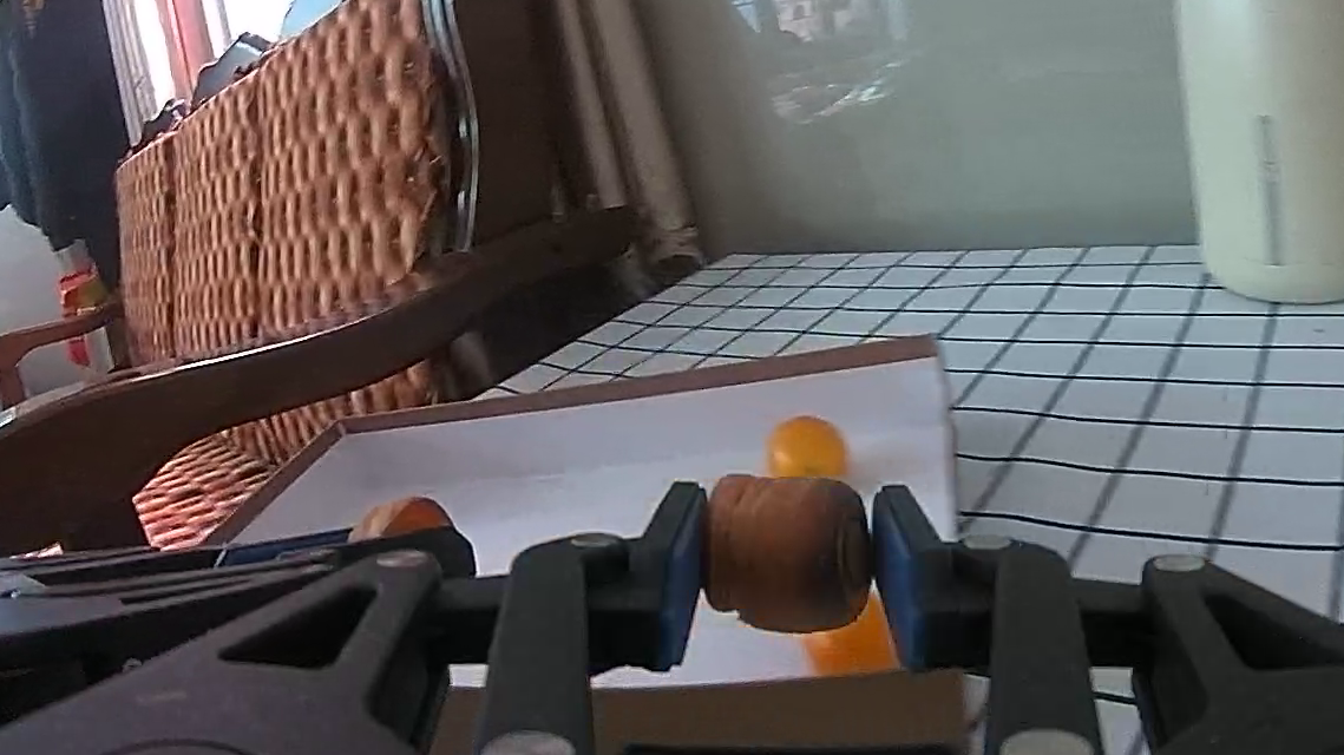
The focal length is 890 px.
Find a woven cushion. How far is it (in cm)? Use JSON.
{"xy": [341, 157], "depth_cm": 79.9}
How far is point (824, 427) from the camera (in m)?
0.36
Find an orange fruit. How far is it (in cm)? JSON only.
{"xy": [807, 446], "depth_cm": 35.2}
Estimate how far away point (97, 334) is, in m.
1.79
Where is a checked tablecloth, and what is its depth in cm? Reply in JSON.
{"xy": [1226, 393], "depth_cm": 36.0}
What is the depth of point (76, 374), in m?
1.81
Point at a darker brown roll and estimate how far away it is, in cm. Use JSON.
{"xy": [784, 534], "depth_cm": 12.4}
